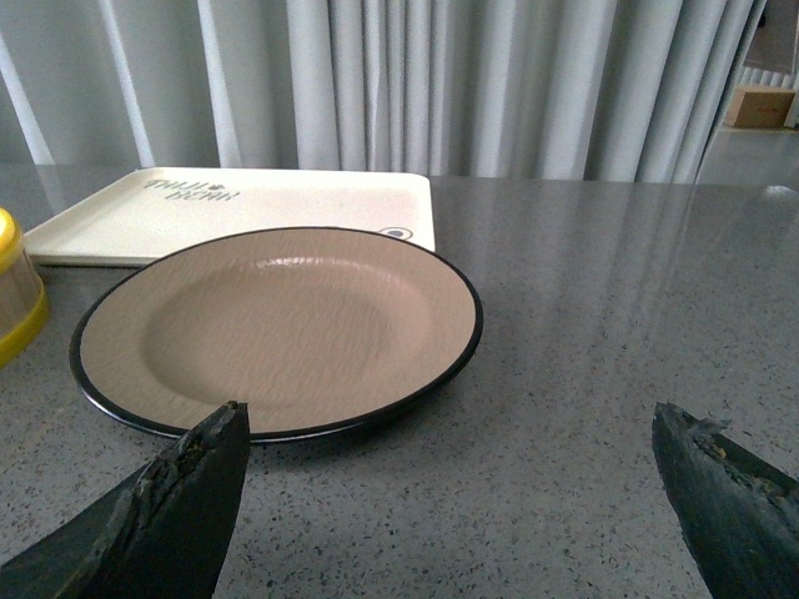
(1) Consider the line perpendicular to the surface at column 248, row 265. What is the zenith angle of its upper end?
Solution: 38 deg.
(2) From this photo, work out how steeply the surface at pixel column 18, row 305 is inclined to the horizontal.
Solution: 89 deg.
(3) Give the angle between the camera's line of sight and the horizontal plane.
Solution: 29 deg.
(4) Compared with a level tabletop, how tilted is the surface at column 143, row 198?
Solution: 0 deg.
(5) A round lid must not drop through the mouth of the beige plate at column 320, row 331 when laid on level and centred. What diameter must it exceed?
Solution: 0.20 meters.
